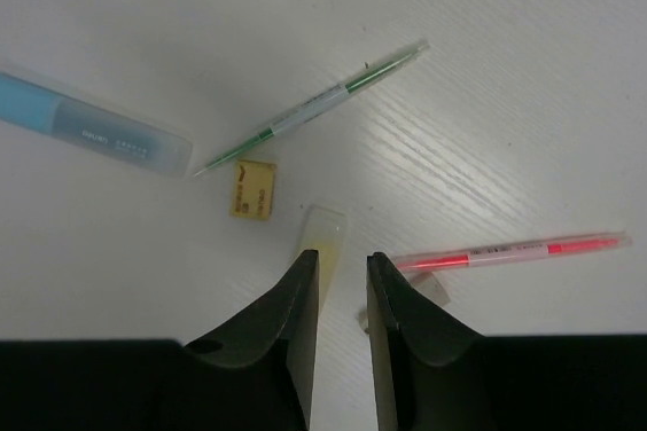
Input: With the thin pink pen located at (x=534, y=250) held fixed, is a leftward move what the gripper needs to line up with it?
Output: no
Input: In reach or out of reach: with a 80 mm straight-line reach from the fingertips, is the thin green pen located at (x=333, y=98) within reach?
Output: no
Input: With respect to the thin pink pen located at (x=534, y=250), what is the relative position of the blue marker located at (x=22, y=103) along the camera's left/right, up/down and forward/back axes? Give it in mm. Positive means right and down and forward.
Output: -290, -83, -27
